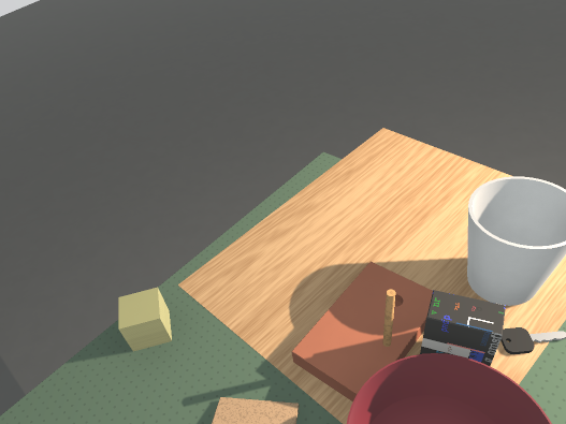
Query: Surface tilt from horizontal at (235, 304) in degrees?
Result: 0
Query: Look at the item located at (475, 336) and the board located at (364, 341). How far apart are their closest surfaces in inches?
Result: 0.2
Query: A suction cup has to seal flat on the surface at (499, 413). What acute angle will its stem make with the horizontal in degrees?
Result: 16
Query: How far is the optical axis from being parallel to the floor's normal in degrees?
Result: 48
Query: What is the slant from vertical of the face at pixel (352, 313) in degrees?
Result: 90
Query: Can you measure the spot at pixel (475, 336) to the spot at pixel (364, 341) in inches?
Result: 3.6
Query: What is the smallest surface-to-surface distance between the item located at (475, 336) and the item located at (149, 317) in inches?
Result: 8.8
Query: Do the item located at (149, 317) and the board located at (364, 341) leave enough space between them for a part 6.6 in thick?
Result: No.
